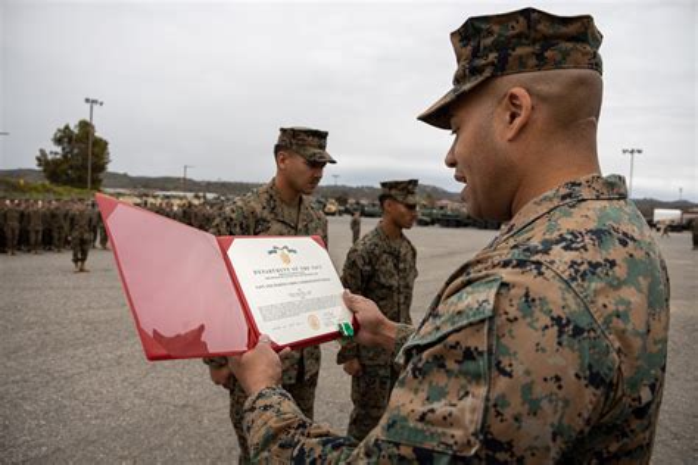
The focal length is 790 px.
Find the depth of the camouflage patrol cap located at x=516, y=50. Measure in mm.
1028 mm.

Of the two, the uniform pocket located at x=445, y=375 and the open certificate folder located at x=220, y=286, which one is farther back?
The open certificate folder.

what's the real distance the camouflage patrol cap located at x=516, y=50 to the spot at x=605, y=333
Measure in mm.
379 mm.

Please give distance of the open certificate folder located at x=220, y=286 from the uniform pocket located at x=445, y=375. Measure in mm.
511 mm.

Can you tell me which is farther away, the spot at x=622, y=306 or the spot at x=302, y=302?
The spot at x=302, y=302.

what is distance between the spot at x=302, y=312 and the spot at x=622, y=306
Measure in mm.
628 mm.

Is the spot at x=302, y=312 or the spot at x=605, y=333 the nearer one?
The spot at x=605, y=333.

